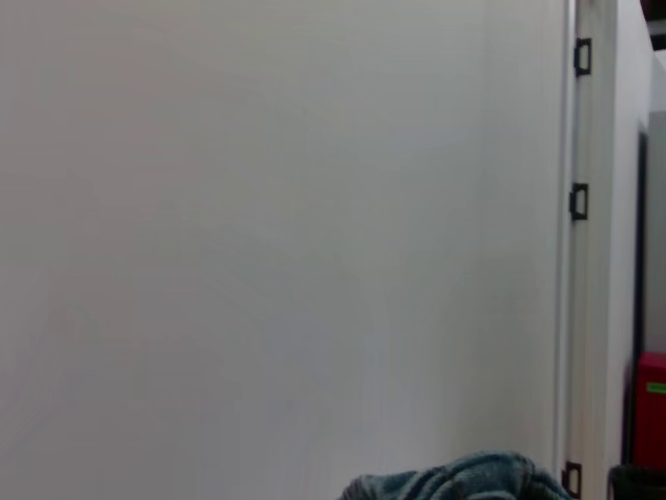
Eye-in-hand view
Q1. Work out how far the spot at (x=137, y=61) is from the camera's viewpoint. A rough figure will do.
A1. 33 centimetres

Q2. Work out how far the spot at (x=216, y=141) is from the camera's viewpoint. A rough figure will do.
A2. 39 centimetres

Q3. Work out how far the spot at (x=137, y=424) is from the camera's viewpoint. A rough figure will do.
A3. 35 centimetres

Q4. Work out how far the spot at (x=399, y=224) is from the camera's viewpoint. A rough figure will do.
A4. 63 centimetres

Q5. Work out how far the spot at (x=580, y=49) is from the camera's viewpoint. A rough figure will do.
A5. 200 centimetres

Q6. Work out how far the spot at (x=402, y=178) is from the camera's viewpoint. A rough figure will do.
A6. 63 centimetres

